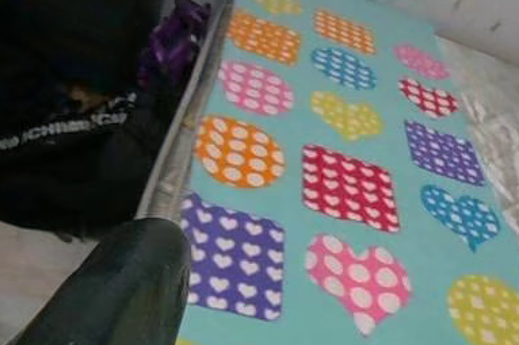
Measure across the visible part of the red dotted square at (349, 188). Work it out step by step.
Real size ~ 13.1 cm
Endpoints: (302, 173), (394, 204)
Size in pixels = sqrt((394 - 302)**2 + (204 - 173)**2) = 97 px
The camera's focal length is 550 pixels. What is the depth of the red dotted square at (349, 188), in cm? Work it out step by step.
Depth = focal length * real size / size in pixels = 550 * 13.1 / 97 = 74.3 cm
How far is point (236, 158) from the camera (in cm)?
67.8
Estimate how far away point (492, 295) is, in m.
0.676
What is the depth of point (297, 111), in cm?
81.5
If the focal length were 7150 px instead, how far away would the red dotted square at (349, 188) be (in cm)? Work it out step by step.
Depth = focal length * real size / size in pixels = 7150 * 13.1 / 97 = 965.6 cm
